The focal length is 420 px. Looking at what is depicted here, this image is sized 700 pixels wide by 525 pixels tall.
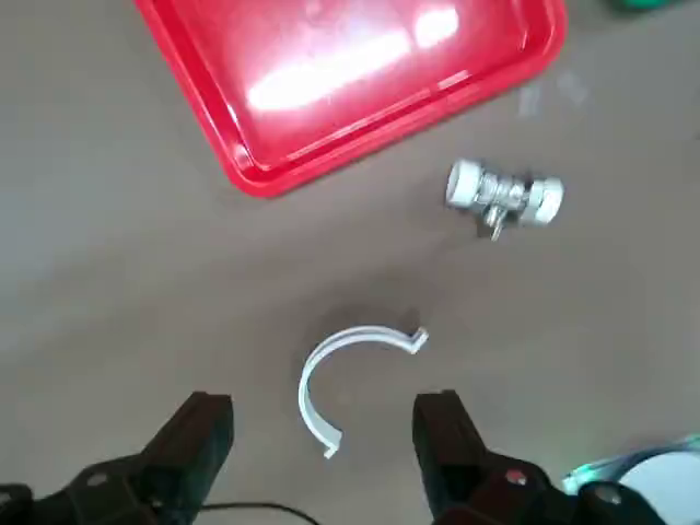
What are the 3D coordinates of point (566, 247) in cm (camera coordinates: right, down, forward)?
(22.6, -2.1, 44.7)

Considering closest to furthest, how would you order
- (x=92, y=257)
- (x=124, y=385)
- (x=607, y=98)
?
(x=607, y=98) < (x=92, y=257) < (x=124, y=385)

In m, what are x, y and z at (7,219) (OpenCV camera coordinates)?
(-0.367, -0.051, 0.445)

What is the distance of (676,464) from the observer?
516 millimetres

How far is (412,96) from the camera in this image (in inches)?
15.93

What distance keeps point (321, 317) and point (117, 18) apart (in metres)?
0.350

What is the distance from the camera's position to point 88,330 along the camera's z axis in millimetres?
483

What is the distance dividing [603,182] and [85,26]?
0.521 meters

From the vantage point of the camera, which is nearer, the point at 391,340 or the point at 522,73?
the point at 522,73

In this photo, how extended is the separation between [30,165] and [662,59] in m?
0.626

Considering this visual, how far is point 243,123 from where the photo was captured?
414 mm

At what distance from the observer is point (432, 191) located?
0.431 meters

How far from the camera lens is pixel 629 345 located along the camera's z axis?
18.89 inches

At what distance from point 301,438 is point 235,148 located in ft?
1.150

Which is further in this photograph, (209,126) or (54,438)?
(54,438)

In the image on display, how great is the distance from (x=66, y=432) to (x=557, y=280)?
2.022 ft

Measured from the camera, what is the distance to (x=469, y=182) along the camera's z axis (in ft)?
1.274

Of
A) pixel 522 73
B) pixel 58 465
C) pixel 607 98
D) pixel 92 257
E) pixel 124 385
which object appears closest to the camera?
pixel 522 73

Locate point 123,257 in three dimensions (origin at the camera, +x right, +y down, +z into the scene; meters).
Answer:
(-0.250, -0.010, 0.456)

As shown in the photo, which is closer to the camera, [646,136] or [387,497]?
[646,136]

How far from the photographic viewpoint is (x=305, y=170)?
1.326ft

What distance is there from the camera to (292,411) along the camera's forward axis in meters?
0.512

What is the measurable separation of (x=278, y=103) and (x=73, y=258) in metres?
0.280
